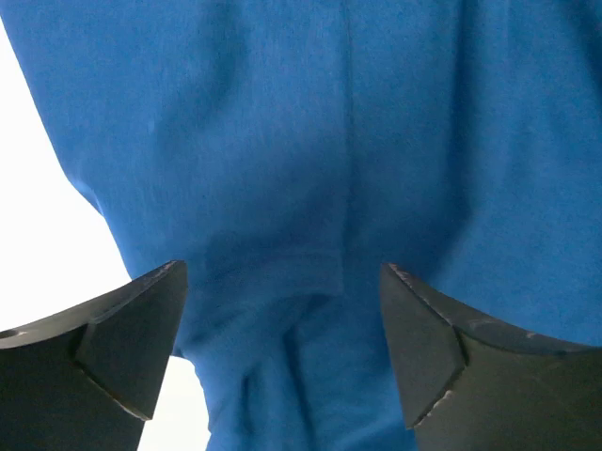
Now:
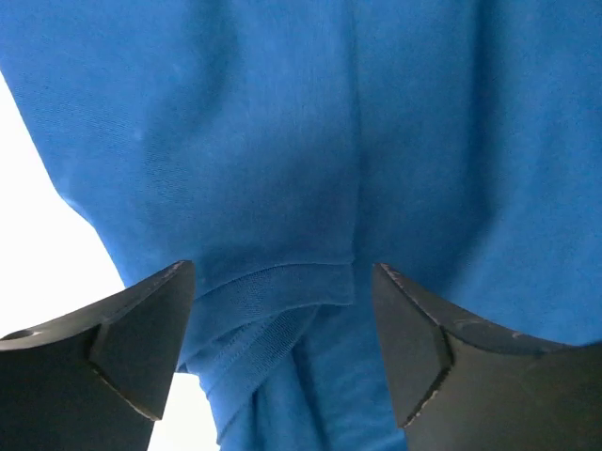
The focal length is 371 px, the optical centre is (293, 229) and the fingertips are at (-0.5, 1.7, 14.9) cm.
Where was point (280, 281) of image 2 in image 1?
[275, 270]
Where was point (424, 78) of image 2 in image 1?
[411, 88]
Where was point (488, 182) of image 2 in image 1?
[465, 184]
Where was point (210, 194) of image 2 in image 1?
[214, 185]
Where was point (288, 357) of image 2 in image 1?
[279, 344]
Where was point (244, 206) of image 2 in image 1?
[245, 198]
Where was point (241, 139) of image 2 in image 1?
[245, 135]
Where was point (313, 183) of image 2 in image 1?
[309, 180]
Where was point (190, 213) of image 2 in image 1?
[195, 203]
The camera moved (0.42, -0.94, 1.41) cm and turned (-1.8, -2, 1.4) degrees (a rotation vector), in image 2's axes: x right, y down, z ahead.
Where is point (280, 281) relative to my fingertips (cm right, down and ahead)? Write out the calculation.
Match in image 1: (275, 270)
Lens distortion: small
Without the rotation = (275, 270) rotated by (1.8, 2, -1.4) degrees = (289, 258)
Parallax in y = 258 − 281 = -23 px
Pixels from centre = 258 − 229 = 29 px
Depth = (focal length × move down − pixels from centre × move ahead) / parallax = (371 × (-0.94) − 29 × 1.41) / (-23) = (-348.74 − 40.89) / (-23) = -389.63 / (-23) = 16.9 cm
Right of the camera = (x − centre x) × depth / focal length = (280 − 293) × 16.9 / 371 = -0.6 cm
Down from the camera = (y − centre y) × depth / focal length = (281 − 229) × 16.9 / 371 = 2.4 cm
From the fingertips = (right, down, depth) − fingertips = (-0.6, 2.4, 16.9) − (-0.5, 1.7, 14.9) = (-0.1, 0.7, 2.0) cm
Between the fingers? no
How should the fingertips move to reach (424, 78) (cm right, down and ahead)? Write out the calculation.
Match in image 1: (411, 88)
Lens distortion: small
Without the rotation = (411, 88) rotated by (1.8, 2, -1.4) degrees = (423, 70)
Parallax in y = 70 − 78 = -8 px, too small to triangulate
Depth by eye ≈ 15.0 cm
Right of the camera = (x − centre x) × depth / focal length = (424 − 293) × 15.0 / 371 = 5.3 cm
Down from the camera = (y − centre y) × depth / focal length = (78 − 229) × 15.0 / 371 = -6.1 cm
From the fingertips = (right, down, depth) − fingertips = (5.3, -6.1, 15.0) − (-0.5, 1.7, 14.9) = (5.8, -7.8, 0.1) cm
Between the fingers? no
